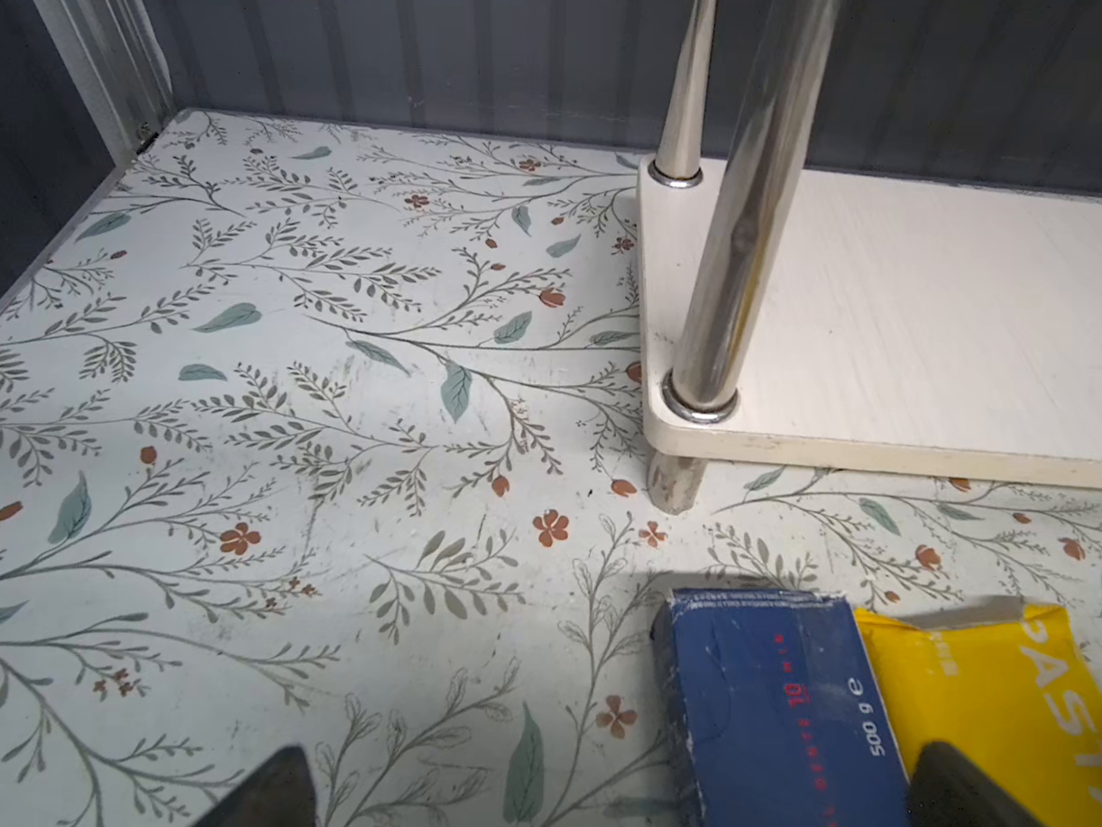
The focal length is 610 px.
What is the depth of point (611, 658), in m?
0.237
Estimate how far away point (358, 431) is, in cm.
29.0
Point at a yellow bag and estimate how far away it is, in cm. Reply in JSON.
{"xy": [992, 688], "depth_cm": 22.1}
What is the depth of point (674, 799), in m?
0.209
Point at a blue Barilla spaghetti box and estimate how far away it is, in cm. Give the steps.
Location: (794, 778)
Edge pixels: (693, 806), (900, 761)
Apparent span = sqrt((900 - 693)^2 + (806 - 761)^2) = 212 px
Actual span ≈ 6.7 cm
Distance from the camera = focal length * actual span / apparent span = 610 * 6.7 / 212 = 19.3 cm
